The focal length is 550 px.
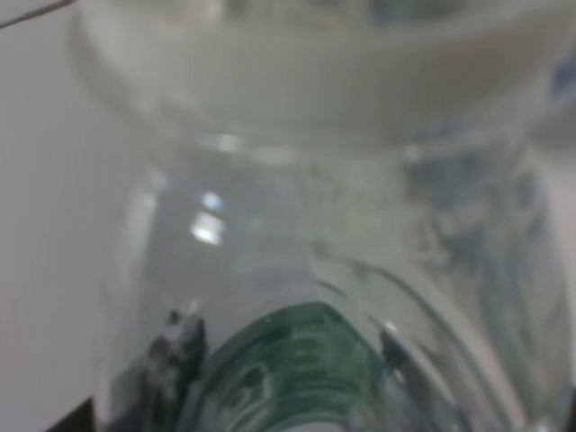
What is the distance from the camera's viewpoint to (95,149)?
0.642ft

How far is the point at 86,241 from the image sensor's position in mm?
180

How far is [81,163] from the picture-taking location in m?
0.19

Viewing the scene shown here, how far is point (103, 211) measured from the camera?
0.606 ft

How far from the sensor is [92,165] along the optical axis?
0.19 m

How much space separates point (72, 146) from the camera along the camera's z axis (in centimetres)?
19.6

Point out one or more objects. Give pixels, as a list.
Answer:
- bottle [297,361]

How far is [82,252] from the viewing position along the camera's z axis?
177 millimetres

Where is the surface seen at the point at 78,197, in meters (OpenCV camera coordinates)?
(-0.071, -0.005, 0.187)

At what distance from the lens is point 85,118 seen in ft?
0.66
